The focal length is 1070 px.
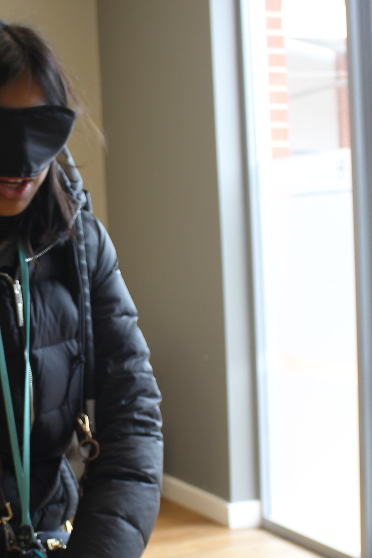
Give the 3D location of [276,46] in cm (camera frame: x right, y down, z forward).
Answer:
(34, -89, 430)

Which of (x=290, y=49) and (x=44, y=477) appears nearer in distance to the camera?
(x=44, y=477)

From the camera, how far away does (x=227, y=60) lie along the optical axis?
4386 mm

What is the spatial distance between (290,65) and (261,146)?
0.35 meters

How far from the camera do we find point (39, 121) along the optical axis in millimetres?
1350

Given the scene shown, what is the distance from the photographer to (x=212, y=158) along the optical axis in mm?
4412

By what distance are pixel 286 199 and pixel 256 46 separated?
0.64 meters

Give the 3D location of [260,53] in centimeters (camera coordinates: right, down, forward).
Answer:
(29, -88, 438)

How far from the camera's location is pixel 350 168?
3737 millimetres

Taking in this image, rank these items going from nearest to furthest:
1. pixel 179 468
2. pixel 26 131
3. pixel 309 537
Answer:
pixel 26 131
pixel 309 537
pixel 179 468

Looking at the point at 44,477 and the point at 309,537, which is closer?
the point at 44,477

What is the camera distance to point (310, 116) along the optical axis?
406 centimetres

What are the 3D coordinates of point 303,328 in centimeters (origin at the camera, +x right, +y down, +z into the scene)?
(44, 19, 415)

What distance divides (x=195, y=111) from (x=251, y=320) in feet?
2.94

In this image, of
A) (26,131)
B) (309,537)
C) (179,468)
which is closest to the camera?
(26,131)

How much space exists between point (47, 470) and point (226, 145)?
3016 mm

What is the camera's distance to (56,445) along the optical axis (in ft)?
4.93

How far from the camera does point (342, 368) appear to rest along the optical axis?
12.8 feet

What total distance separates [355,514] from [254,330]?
0.91 metres

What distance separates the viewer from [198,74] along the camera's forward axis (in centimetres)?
449

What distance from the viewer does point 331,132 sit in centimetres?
391

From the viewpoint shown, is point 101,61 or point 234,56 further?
point 101,61

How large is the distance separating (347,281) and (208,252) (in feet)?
2.66
